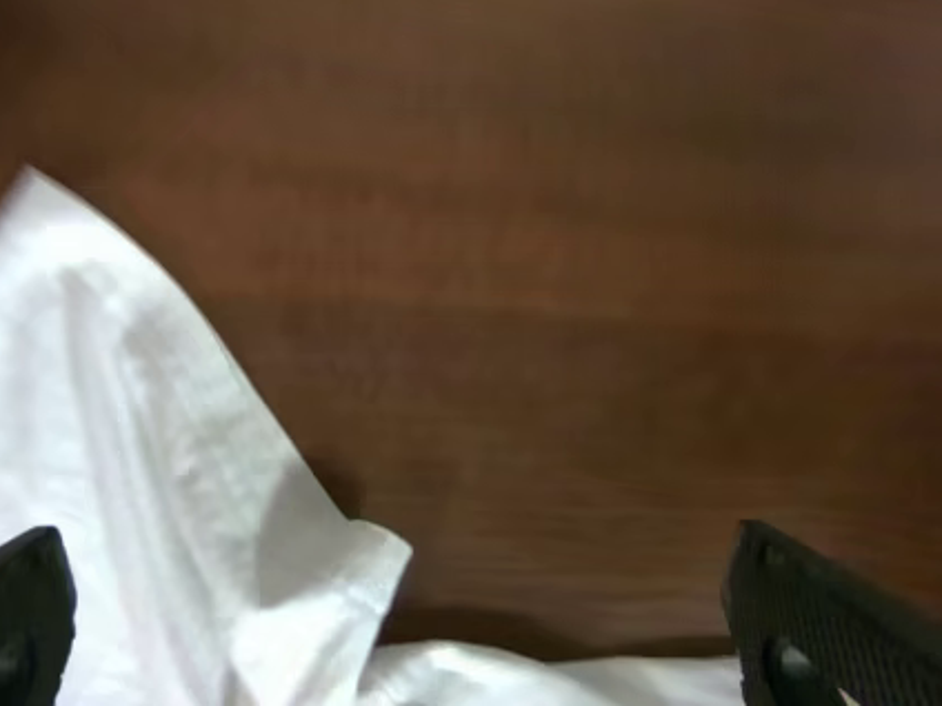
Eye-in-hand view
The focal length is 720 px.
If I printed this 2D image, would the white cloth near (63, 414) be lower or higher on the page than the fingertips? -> In the 2D image, the white cloth near (63, 414) appears higher than the fingertips.
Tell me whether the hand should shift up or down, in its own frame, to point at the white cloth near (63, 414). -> In the tool frame, pointing straight at the white cloth near (63, 414) requires the gripper to move down.
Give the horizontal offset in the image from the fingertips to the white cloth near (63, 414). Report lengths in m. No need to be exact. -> 0.10 m left to line up with the white cloth near (63, 414).
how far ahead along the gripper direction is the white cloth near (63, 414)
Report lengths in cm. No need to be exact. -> Roughly 11 cm ahead of the tips.
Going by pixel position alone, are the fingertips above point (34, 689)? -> Yes.
